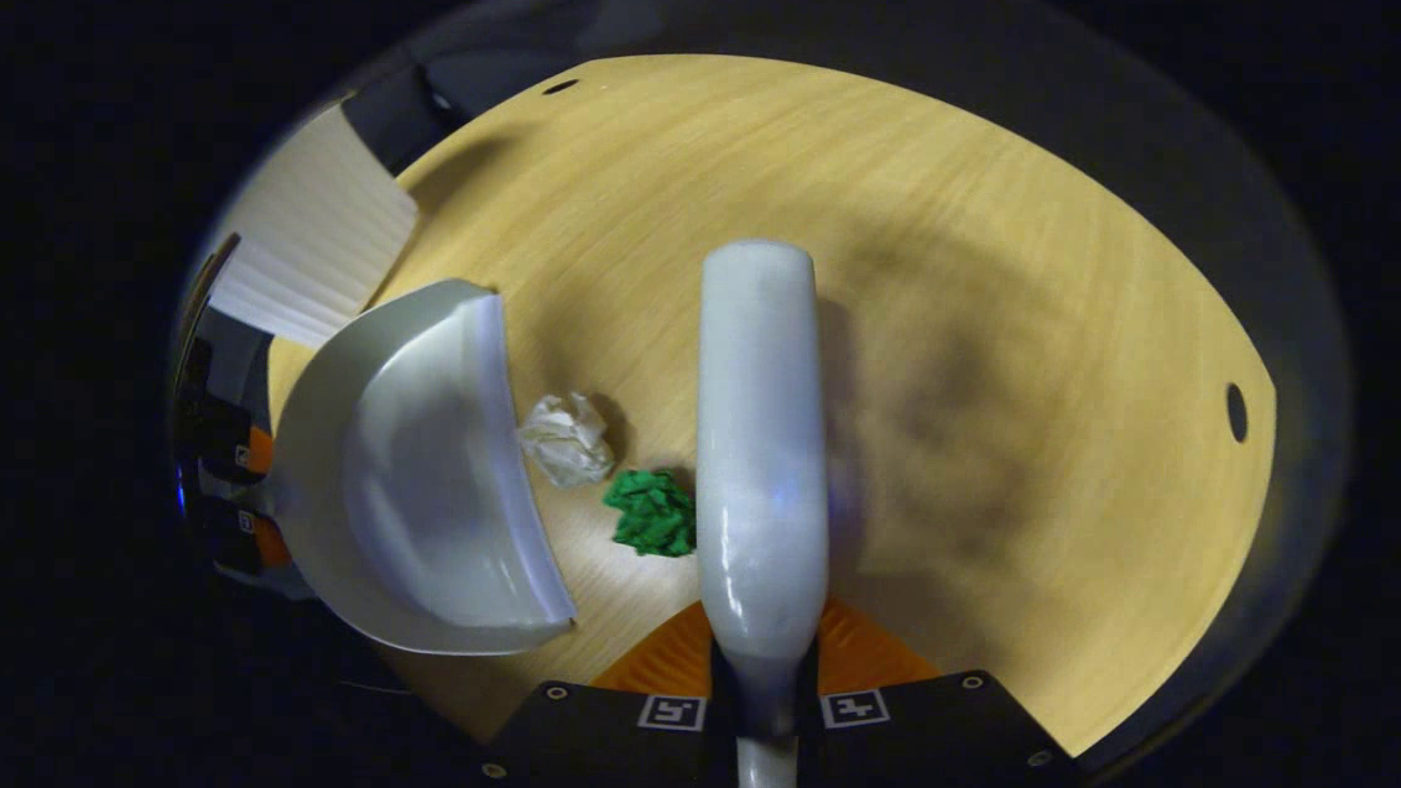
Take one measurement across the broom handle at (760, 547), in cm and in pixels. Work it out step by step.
Actual size ≈ 3.5 cm
Edges: (697, 547), (827, 547)
Size in pixels = 827 - 697 = 130 px
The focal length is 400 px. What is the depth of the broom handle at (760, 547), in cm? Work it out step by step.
Depth = focal length × actual size / size in pixels = 400 × 3.5 / 130 = 10.8 cm
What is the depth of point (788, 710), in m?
0.09
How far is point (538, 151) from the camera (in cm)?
20.8
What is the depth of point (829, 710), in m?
0.06
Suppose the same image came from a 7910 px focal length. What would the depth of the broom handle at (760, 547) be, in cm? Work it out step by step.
Depth = focal length × actual size / size in pixels = 7910 × 3.5 / 130 = 213.0 cm
